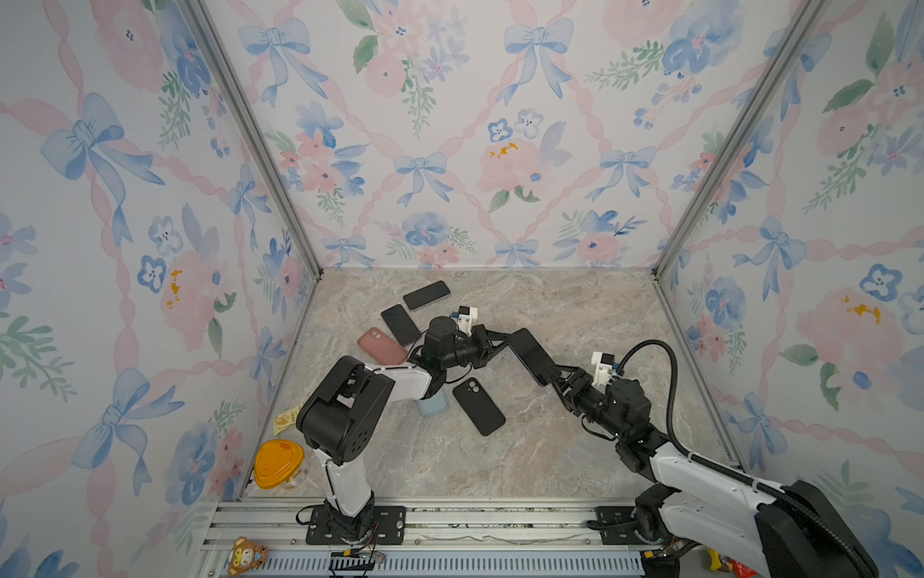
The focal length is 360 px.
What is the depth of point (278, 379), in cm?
103.0
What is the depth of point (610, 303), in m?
1.15
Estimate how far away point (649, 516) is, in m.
0.66
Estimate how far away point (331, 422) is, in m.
0.49
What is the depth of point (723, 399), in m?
0.97
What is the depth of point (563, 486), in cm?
81.0
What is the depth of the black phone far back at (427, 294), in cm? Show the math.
True size ≈ 14.8 cm
Endpoints: (406, 303), (448, 286)
Size in the image = √((448 - 406)² + (303 - 286)²) = 45 px
Depth = focal length × true size / size in the image = 360 × 14.8 / 45 = 118.4 cm
